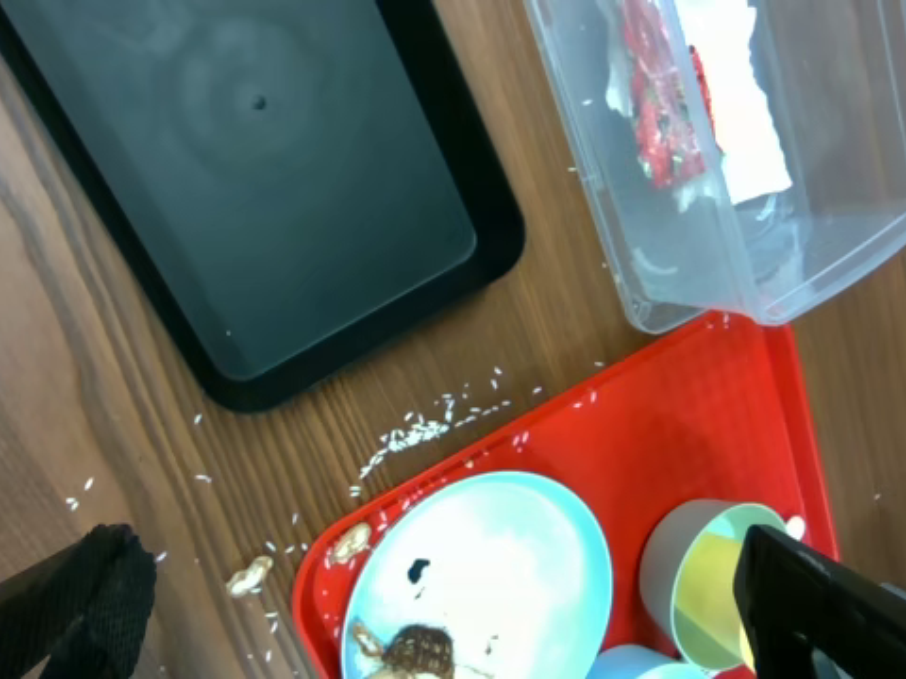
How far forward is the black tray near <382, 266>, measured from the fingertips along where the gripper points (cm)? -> 26.0cm in the pointing direction.
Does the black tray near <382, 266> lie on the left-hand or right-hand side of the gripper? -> Left.
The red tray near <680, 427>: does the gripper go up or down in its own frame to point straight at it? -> Move down.
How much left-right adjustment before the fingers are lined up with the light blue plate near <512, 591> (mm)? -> Something like 44mm right.
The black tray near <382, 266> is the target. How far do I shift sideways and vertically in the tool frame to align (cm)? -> The gripper should go 3.5cm left and 4.3cm down.
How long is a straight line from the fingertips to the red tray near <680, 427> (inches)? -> Approximately 15.5in.
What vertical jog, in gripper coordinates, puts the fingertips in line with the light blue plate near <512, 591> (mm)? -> Move 245mm down.
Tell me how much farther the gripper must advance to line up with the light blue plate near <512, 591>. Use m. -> 0.211m along the approach axis.
